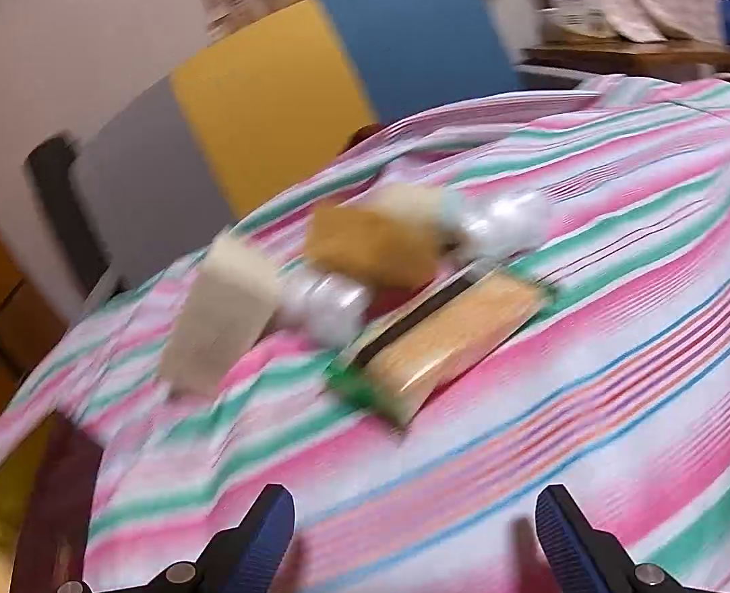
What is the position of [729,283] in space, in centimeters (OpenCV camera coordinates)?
(18.4, -1.8, 15.2)

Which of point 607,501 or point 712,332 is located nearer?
point 607,501

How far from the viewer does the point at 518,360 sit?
176 mm

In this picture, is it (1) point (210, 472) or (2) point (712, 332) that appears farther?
(1) point (210, 472)

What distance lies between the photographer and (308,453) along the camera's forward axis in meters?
0.179

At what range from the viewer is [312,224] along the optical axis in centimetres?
23.9

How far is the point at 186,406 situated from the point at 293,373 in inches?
3.56

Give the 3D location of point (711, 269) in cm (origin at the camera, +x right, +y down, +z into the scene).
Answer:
(18.5, -2.6, 16.7)

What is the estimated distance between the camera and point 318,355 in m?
0.234

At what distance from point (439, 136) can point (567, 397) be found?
0.364 m

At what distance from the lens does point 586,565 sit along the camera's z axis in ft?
0.201

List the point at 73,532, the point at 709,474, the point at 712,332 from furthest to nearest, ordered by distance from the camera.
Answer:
the point at 73,532 > the point at 712,332 > the point at 709,474

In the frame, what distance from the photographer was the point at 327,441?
0.180 m

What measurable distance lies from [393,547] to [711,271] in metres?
0.212

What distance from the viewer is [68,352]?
18.70 inches

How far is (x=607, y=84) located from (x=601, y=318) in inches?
24.36

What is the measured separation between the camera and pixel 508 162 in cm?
34.5

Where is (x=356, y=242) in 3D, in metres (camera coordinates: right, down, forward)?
(-0.004, -0.028, 0.214)

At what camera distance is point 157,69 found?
0.954m

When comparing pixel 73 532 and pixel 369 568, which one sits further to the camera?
pixel 73 532

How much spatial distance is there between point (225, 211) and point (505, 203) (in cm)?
80.7

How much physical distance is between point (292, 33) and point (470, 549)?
998mm

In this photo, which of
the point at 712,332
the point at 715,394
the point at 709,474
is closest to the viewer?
the point at 709,474
